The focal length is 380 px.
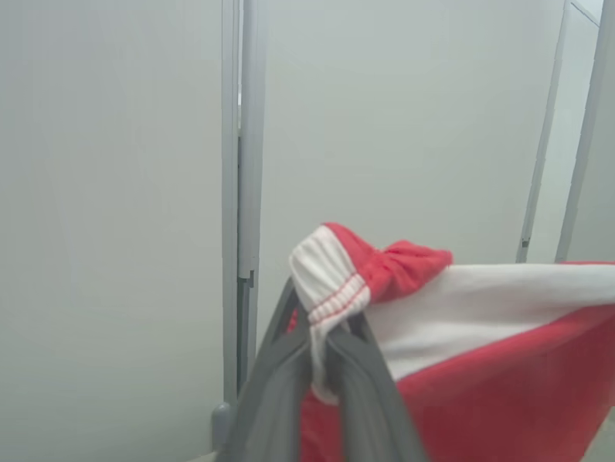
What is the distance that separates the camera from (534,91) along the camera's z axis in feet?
3.598

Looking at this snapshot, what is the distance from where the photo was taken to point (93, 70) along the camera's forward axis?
51.6cm

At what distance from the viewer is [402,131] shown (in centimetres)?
84.1

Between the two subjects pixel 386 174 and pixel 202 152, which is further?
pixel 386 174

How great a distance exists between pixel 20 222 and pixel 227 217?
0.940 feet

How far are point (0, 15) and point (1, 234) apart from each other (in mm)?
259

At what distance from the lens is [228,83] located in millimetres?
621

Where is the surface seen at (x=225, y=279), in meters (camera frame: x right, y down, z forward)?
(-0.147, 0.088, 0.683)

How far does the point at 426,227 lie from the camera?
3.123 ft

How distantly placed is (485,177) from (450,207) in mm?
158

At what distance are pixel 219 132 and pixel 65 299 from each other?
33.7 cm

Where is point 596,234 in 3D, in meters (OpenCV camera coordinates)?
(0.826, 0.007, 1.041)

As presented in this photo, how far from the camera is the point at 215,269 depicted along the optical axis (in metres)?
0.667

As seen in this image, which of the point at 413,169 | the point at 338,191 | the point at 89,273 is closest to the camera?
the point at 89,273

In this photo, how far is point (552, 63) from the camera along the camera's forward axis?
3.685 ft

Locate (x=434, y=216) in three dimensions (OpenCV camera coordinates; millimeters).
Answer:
(323, -37, 960)

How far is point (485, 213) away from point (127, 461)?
1043 millimetres

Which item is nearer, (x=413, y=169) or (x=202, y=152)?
(x=202, y=152)

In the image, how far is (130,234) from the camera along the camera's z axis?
0.577m

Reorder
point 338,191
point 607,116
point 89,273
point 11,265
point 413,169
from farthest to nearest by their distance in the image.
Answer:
point 607,116
point 413,169
point 338,191
point 89,273
point 11,265

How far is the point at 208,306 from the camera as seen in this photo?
67.2 centimetres

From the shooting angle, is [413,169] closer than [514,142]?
Yes

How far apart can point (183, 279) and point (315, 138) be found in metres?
0.349
